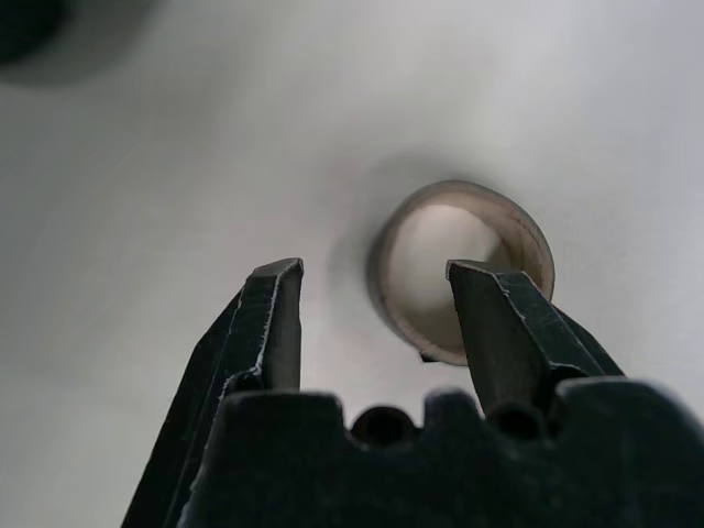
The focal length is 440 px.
lens-to-spot at pixel (418, 165) distance ... 142mm.
nearest pick (the spot at pixel (663, 292), the spot at pixel (528, 326)) ... The spot at pixel (528, 326).
depth to the spot at pixel (536, 175) ... 147mm.
the spot at pixel (360, 180) z distance from camera ... 140mm.
the spot at pixel (663, 292) ↔ the spot at pixel (360, 180) distance ... 113mm.
the spot at pixel (311, 95) distance to camera ... 140mm.
depth of the spot at pixel (560, 117) ... 150mm.
